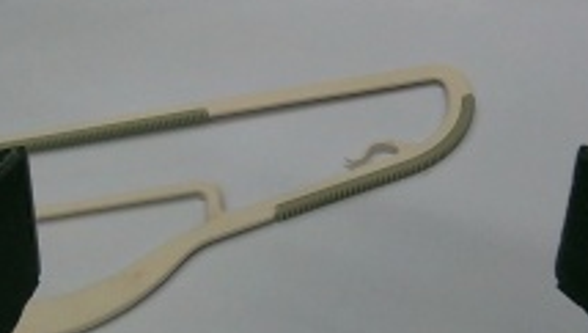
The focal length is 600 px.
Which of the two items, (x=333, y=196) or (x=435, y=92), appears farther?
(x=435, y=92)

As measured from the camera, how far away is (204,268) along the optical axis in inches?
9.61

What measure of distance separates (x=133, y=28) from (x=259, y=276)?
22.0 centimetres

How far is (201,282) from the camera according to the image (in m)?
0.239

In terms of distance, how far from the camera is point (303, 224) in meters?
0.257

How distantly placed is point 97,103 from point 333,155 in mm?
141

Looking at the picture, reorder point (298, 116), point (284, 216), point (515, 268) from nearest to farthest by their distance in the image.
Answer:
point (515, 268) < point (284, 216) < point (298, 116)

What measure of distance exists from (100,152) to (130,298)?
96 mm

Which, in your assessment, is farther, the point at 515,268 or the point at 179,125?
the point at 179,125

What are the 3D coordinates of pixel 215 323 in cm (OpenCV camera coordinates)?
(-3.0, 5.9, 22.5)

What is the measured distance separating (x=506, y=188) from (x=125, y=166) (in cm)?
17.7

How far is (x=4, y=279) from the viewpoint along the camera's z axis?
0.270 ft

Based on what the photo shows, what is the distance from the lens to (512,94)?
0.306 metres

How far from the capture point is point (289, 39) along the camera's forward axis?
359mm

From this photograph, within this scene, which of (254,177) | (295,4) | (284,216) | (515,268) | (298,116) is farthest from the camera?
(295,4)

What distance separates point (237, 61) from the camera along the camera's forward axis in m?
0.348

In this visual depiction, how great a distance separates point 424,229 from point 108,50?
230 mm

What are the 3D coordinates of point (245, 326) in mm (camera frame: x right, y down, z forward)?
(-18, 59, 224)

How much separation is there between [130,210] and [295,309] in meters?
0.092

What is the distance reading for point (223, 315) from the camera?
0.747 ft

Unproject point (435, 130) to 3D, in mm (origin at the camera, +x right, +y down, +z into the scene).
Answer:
(66, -17, 289)

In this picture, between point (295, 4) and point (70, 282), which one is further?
point (295, 4)

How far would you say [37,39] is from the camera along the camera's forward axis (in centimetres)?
38.7
